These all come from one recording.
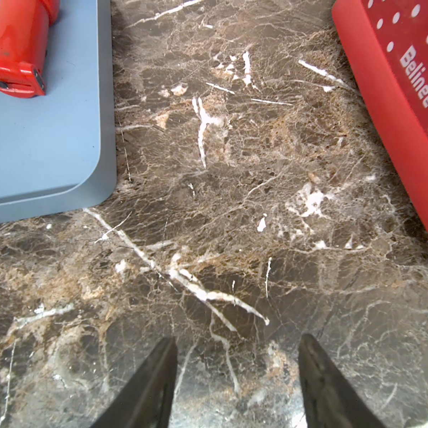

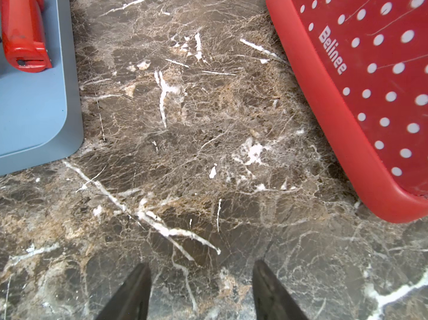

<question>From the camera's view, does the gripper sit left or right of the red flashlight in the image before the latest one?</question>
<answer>right</answer>
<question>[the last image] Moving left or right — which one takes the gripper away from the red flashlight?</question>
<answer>right</answer>
